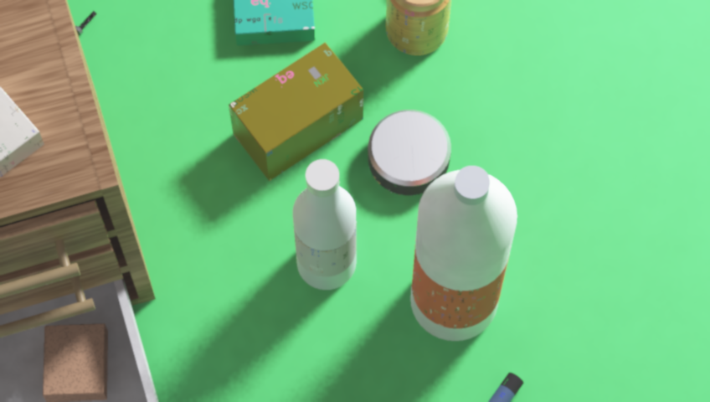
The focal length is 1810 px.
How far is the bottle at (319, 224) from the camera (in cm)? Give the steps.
Physical size ≈ 5.8 cm
Opposite edges: (293, 224), (355, 224)
Size in pixels = 355 - 293 = 62 px
Distance = focal length × physical size / size in pixels = 1810 × 5.8 / 62 = 169.3 cm
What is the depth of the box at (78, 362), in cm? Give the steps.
Physical size ≈ 6.2 cm
Opposite edges: (43, 362), (107, 362)
Size in pixels = 107 - 43 = 64 px
Distance = focal length × physical size / size in pixels = 1810 × 6.2 / 64 = 175.3 cm
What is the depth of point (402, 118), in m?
1.857
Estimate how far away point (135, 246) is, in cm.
167.8
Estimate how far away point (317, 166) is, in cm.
162.6
